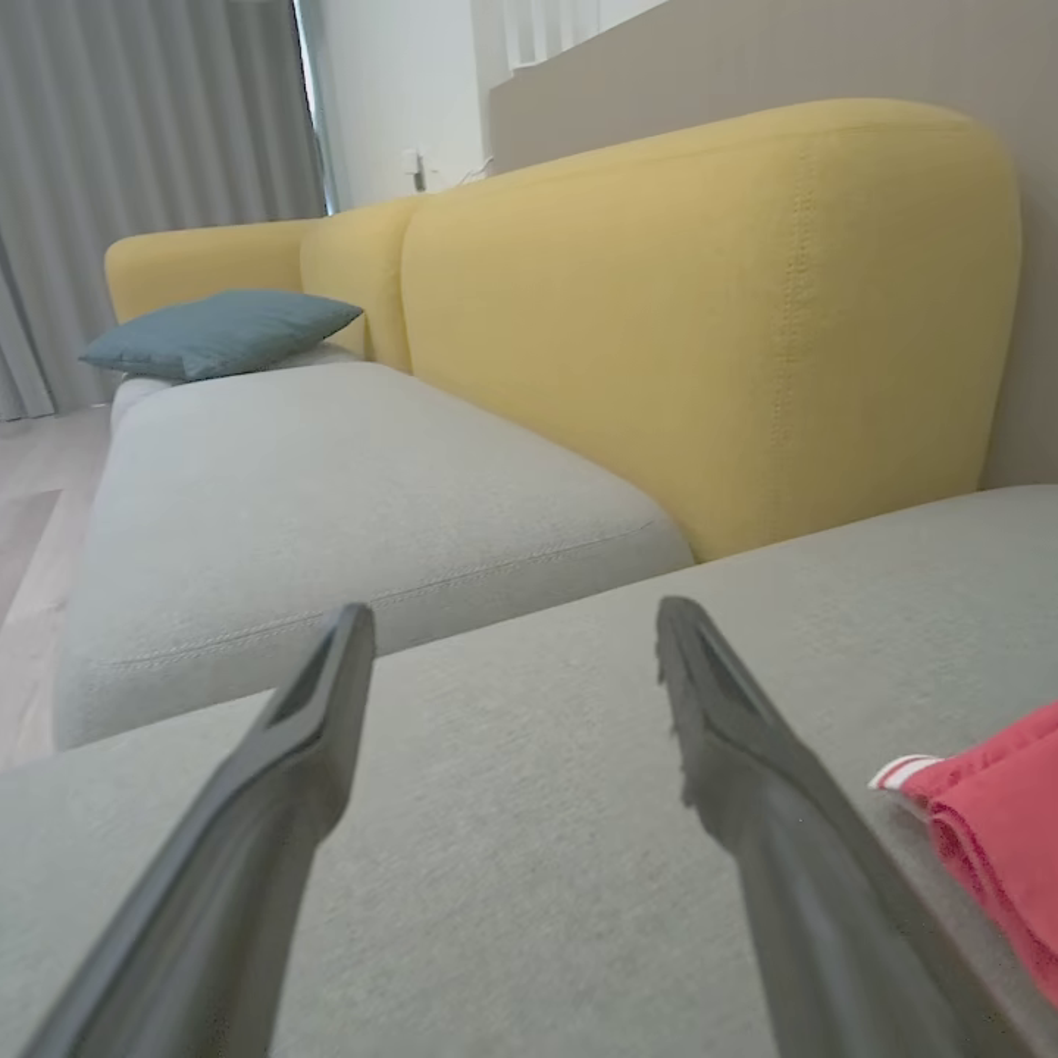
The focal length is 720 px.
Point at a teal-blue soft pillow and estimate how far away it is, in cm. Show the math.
Pixel: (221, 335)
Edge pixels: (81, 357), (361, 310)
Span in pixels = √((361 - 81)² + (357 - 310)²) = 284 px
Real span ≈ 64.7 cm
Distance = focal length × real span / span in pixels = 720 × 64.7 / 284 = 164.0 cm
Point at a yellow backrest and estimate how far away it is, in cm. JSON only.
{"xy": [710, 296], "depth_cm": 64.2}
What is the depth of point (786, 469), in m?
0.64
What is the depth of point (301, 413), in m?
1.04
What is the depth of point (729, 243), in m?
0.61
